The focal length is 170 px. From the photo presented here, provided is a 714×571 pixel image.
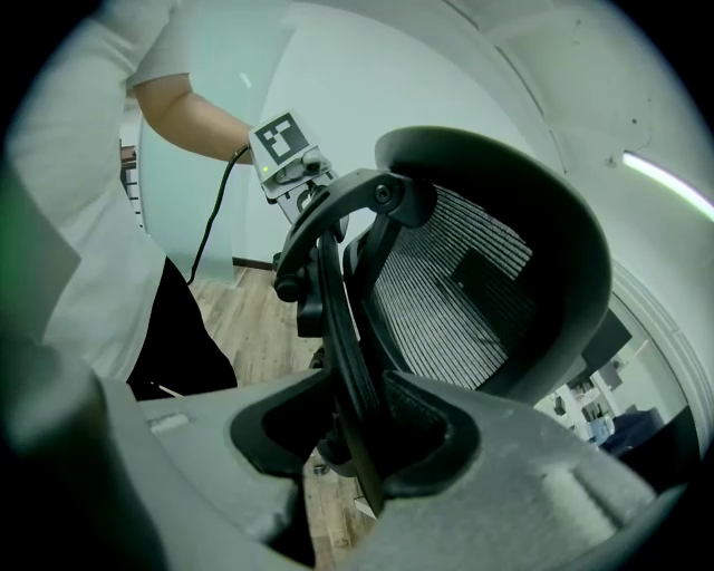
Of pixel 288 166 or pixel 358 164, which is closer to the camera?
pixel 288 166

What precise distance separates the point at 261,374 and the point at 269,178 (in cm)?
114.3

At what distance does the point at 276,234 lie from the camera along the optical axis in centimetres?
150.8

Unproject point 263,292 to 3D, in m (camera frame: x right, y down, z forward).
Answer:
(-0.888, 0.072, 1.469)

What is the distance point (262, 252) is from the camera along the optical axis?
1.584 m

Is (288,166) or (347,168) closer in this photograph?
(288,166)

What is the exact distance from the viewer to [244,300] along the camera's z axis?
51.91 inches

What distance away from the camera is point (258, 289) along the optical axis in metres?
1.475

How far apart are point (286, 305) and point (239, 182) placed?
117.6 cm

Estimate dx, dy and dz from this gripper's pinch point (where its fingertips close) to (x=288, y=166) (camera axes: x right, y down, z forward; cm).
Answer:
(-8.6, -21.2, 8.3)

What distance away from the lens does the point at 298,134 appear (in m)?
0.167

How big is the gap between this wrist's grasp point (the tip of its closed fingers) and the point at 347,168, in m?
1.584

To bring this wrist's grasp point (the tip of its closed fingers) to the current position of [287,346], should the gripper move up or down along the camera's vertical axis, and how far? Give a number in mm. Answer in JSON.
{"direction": "down", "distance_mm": 400}

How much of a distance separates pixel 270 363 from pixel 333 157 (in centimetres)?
165.6

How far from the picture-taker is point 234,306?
48.78 inches

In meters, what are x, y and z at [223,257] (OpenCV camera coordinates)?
(-1.215, -0.254, 1.279)

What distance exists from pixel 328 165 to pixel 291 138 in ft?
0.230

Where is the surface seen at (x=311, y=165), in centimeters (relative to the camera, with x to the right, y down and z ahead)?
(-6.2, -16.2, 19.6)

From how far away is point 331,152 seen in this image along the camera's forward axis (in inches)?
46.38

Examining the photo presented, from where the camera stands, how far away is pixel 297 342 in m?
1.201

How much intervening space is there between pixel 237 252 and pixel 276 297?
0.674m

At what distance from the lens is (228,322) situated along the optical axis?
3.610ft

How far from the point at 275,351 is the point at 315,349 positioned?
0.968ft
